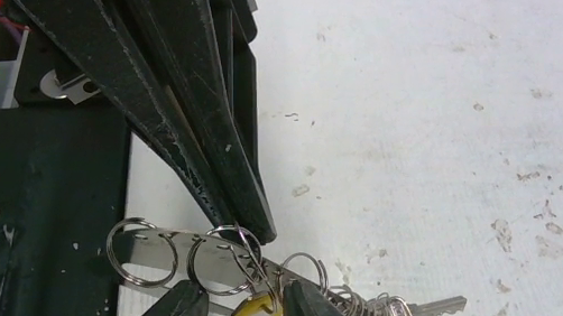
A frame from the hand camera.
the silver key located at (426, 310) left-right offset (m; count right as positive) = 0.10
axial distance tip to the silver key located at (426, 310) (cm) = 6
